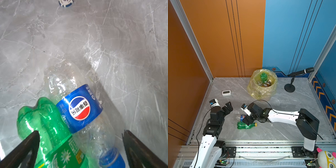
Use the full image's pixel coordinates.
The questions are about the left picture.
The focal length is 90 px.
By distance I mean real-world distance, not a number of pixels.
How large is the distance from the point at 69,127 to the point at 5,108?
0.158 metres

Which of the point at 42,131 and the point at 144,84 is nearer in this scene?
the point at 42,131

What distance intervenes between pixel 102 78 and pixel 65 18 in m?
0.165

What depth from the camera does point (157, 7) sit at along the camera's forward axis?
0.655ft

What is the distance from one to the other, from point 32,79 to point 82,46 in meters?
0.125

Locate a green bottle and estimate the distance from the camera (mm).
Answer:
[48, 127], 119 mm

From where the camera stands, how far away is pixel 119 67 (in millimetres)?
181

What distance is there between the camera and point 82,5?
0.741ft

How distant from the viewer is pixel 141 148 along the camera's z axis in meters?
0.070

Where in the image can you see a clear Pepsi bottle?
[79, 110]

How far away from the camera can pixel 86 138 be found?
0.373ft

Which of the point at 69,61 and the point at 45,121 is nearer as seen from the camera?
the point at 45,121

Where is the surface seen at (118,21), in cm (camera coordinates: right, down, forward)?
(7.3, -12.6, 20.3)

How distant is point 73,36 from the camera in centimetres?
20.9

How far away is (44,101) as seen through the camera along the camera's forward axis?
0.450 ft

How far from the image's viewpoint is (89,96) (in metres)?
0.123

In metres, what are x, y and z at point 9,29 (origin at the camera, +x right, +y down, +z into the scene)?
(-0.198, -0.136, 0.239)

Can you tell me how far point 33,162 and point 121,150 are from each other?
0.126m

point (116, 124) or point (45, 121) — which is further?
point (116, 124)
